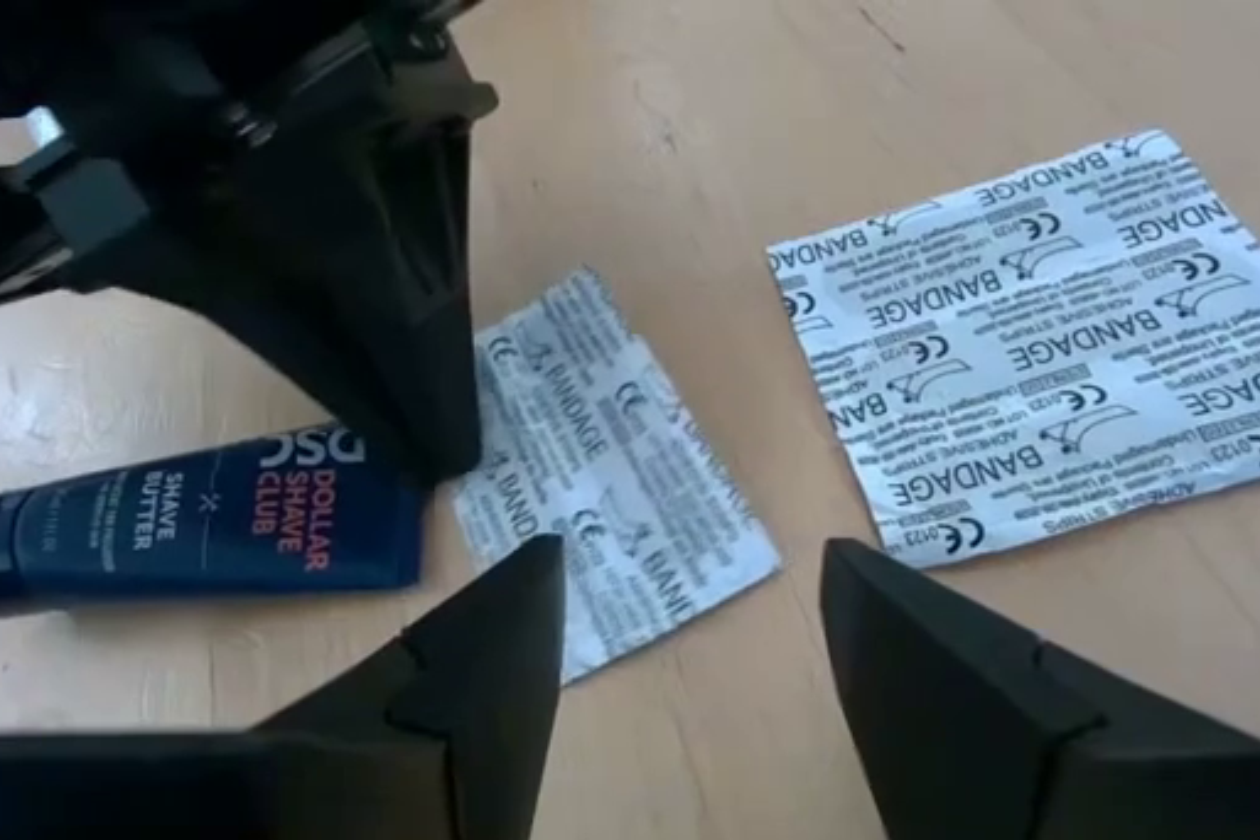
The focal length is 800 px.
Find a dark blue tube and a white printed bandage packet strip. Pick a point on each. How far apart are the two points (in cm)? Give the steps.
Dark blue tube: pixel (268, 517), depth ≈ 17.2 cm
White printed bandage packet strip: pixel (1081, 367), depth ≈ 15.3 cm
Difference across the image ≈ 16.8 cm
Depth difference = 17.2 - 15.3 = 1.9 cm
Total distance = √(difference across the image² + depth difference²) = √(16.8² + 1.9²) = 16.9 cm
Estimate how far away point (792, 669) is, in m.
0.141
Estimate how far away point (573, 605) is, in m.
0.158
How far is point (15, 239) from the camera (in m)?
0.161
